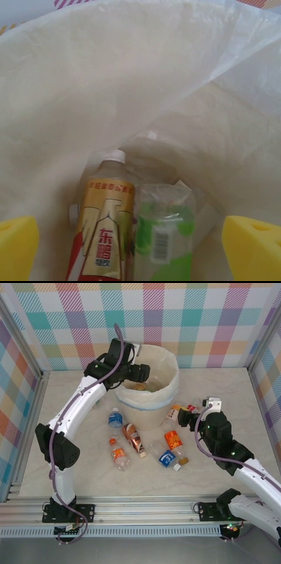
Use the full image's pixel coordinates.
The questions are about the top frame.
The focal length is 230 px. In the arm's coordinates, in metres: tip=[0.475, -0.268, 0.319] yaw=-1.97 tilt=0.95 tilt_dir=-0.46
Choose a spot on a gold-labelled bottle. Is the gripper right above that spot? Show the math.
Gold-labelled bottle: at (103, 228)
Spot straight below the gripper: (114, 250)
Offset right in the picture ≈ -0.013 m
Offset up in the picture ≈ 0.021 m
Picture right, in the arm's axes = (cos(yaw), sin(yaw)) = (cos(-1.97), sin(-1.97)) = (-0.389, -0.921)
Picture up, in the arm's axes = (-sin(yaw), cos(yaw)) = (0.921, -0.389)
Move = offset right × picture right + offset up × picture up = -0.013 × (-0.389, -0.921) + 0.021 × (0.921, -0.389) = (0.024, 0.004) m
New position = tip + move = (0.475, -0.268) + (0.024, 0.004) = (0.499, -0.264) m
Length of the move = √(0.024² + 0.004²) = 0.024 m
Lined up (within 0.02 m)? 0.024 ≥ 0.02, so no
